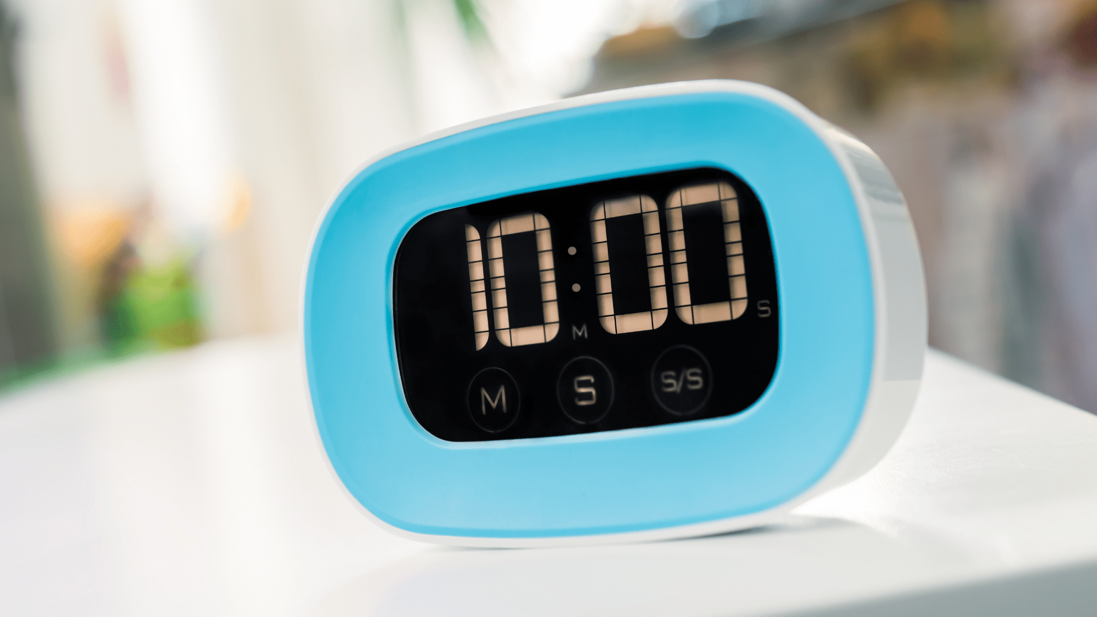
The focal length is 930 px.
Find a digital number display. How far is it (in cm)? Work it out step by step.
Location: (588, 308)
Endpoints: (397, 337), (776, 278)
Apparent span = sqrt((776 - 397)^2 + (337 - 278)^2) = 384 px
True span ≈ 6.0 cm
Distance = focal length * true span / apparent span = 930 * 6.0 / 384 = 14.5 cm
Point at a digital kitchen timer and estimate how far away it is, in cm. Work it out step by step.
Location: (611, 319)
Endpoints: (308, 367), (919, 275)
Apparent span = sqrt((919 - 308)^2 + (367 - 275)^2) = 618 px
True span ≈ 9.5 cm
Distance = focal length * true span / apparent span = 930 * 9.5 / 618 = 14.3 cm
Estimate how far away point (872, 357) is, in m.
0.126
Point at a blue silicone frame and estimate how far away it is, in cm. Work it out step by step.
Location: (624, 457)
Endpoints: (308, 382), (870, 277)
Apparent span = sqrt((870 - 308)^2 + (382 - 277)^2) = 572 px
True span ≈ 8.6 cm
Distance = focal length * true span / apparent span = 930 * 8.6 / 572 = 14.0 cm
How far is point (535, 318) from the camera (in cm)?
14.8
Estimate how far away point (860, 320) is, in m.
0.126
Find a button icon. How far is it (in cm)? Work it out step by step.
Location: (681, 380)
Endpoints: (679, 345), (685, 415)
Apparent span = sqrt((685 - 679)^2 + (415 - 345)^2) = 70 px
True span ≈ 1.1 cm
Distance = focal length * true span / apparent span = 930 * 1.1 / 70 = 14.6 cm
